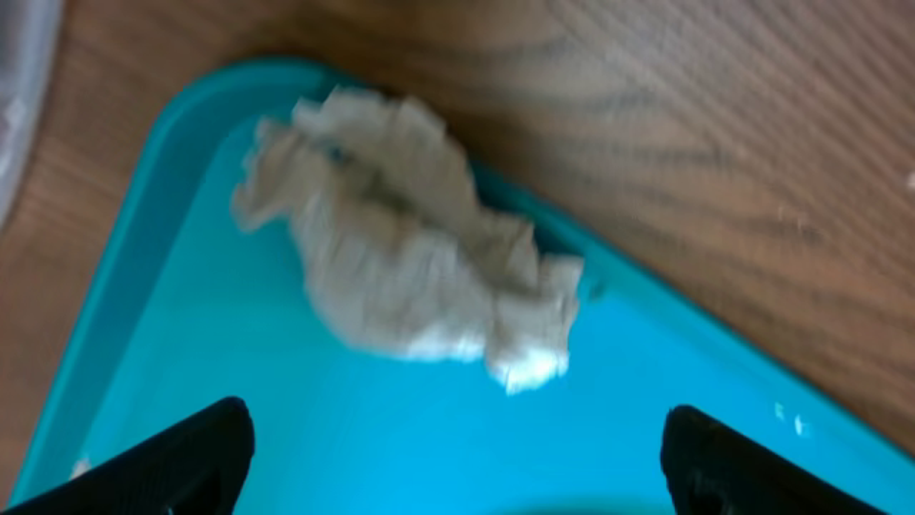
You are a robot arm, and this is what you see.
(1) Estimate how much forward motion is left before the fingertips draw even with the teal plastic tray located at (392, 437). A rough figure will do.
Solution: 8 cm from the fingertips.
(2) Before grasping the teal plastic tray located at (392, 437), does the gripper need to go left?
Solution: yes
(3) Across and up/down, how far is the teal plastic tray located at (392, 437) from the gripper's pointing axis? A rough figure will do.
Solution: It's 3 cm to the left and 9 cm down.
